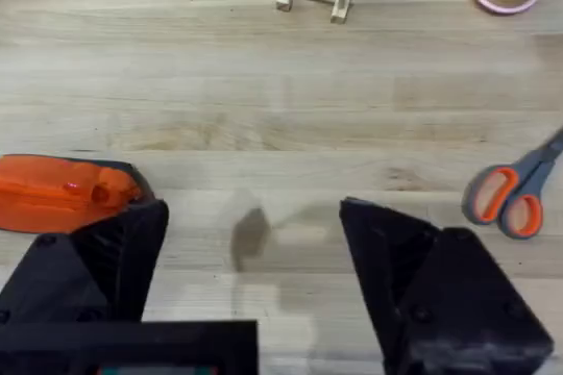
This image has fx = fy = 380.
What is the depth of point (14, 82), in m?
0.47
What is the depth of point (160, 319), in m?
0.42
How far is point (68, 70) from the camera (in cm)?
47.1
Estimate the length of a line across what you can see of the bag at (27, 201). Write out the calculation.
Physical size ~ 8.1 cm
Edges: (27, 155), (27, 232)
Size in pixels = 232 - 155 = 77 px
